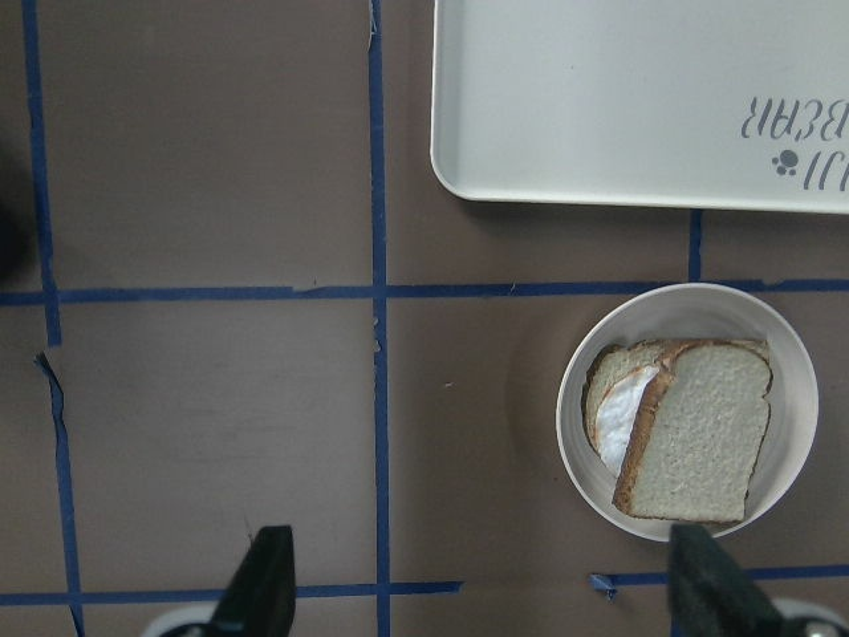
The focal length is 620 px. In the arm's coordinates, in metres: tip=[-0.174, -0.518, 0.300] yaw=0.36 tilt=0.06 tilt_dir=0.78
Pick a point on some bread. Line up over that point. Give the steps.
Bread: pixel (697, 431)
Spot straight below the gripper: (425, 359)
Offset right in the image ≈ 0.198 m
Offset up in the image ≈ -0.053 m
Image right, in the arm's axes = (cos(yaw), sin(yaw)) = (cos(0.36), sin(0.36)) = (0.936, 0.352)
Image up, in the arm's axes = (-sin(yaw), cos(yaw)) = (-0.352, 0.936)
Move = offset right * image right + offset up * image up = 0.198 * (0.936, 0.352) + (-0.053) * (-0.352, 0.936) = (0.204, 0.020) m
Goal = tip + move = (-0.174, -0.518) + (0.204, 0.020) = (0.030, -0.498) m
Distance to move = sqrt(0.204^2 + 0.020^2) = 0.205 m
Lined up before the move (within 0.02 m)? 0.205 >= 0.02, so no
